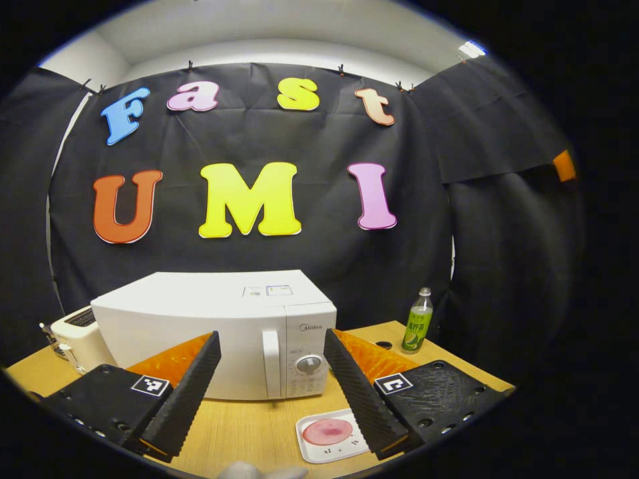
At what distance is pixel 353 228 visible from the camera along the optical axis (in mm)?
730

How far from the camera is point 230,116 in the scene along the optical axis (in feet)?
2.057

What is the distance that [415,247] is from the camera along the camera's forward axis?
0.775 m

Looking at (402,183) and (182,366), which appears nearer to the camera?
(182,366)

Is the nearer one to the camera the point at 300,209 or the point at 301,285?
the point at 301,285

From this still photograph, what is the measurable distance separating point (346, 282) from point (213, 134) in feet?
2.523

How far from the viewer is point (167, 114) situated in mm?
530

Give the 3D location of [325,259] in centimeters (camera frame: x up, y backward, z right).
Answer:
(-7.6, -70.4, 2.2)

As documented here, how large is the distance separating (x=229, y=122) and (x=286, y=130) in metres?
0.217

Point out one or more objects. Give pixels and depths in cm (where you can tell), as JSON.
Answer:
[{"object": "pale toaster", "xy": [72, 332]}, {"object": "green drink bottle", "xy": [417, 320], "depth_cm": 43.4}, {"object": "wooden tabletop", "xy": [251, 432]}, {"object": "white microwave oven", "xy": [239, 342], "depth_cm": 24.2}]

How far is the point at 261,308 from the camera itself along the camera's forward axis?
0.857 feet

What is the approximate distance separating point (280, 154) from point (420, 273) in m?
0.731

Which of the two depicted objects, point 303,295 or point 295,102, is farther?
point 295,102

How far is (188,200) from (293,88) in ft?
2.301

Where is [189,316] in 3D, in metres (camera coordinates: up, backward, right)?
(-0.115, -0.221, -0.164)

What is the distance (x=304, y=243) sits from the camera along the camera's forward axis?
0.699 meters

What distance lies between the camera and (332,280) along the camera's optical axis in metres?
0.708

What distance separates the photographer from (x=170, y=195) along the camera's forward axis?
55.9 cm
